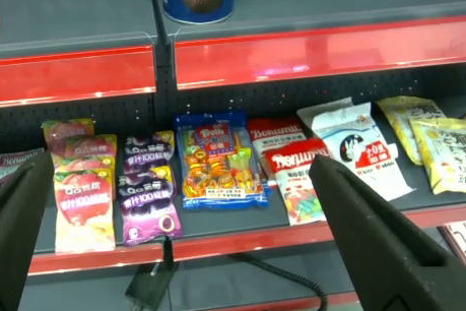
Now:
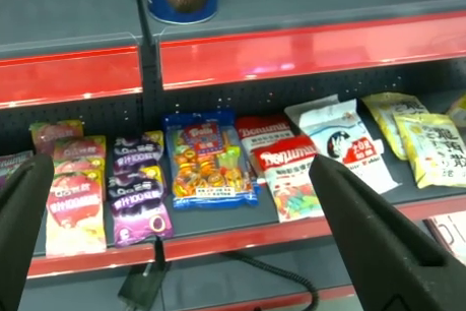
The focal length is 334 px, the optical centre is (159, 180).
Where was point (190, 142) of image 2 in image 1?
[201, 143]
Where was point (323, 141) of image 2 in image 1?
[336, 144]
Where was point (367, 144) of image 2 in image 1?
[381, 148]
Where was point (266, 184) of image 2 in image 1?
[277, 186]
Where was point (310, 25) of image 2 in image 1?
[325, 27]
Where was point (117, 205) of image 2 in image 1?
[126, 204]
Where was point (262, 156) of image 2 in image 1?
[273, 158]
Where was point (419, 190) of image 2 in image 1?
[435, 196]
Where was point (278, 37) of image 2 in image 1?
[293, 38]
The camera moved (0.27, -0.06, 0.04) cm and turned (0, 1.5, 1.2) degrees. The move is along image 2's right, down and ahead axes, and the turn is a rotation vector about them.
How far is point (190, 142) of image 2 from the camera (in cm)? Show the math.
In image 1: (201, 143)
Lens distortion: small
With the camera's turn undone = (201, 143) rotated by (0, -1.5, -1.2) degrees = (191, 142)
Disparity in x = 191 - 190 = 1 px, too small to triangulate
Estimated depth ≈ 69.8 cm
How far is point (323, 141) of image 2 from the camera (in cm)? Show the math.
In image 1: (336, 144)
Lens distortion: small
With the camera's turn undone = (336, 144) rotated by (0, -1.5, -1.2) degrees = (324, 141)
Disparity in x = 324 - 323 = 1 px, too small to triangulate
Estimated depth ≈ 68.5 cm
